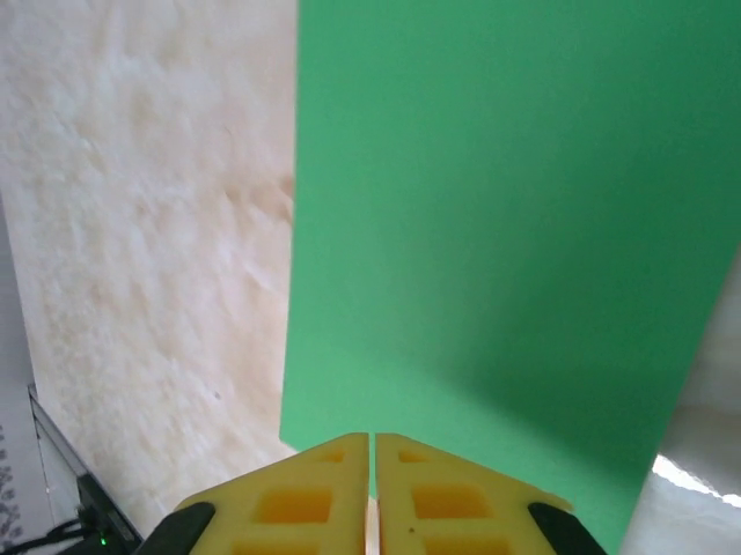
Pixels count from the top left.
| distance from fingertips to the green paper sheet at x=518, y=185 | 0.067 m. |
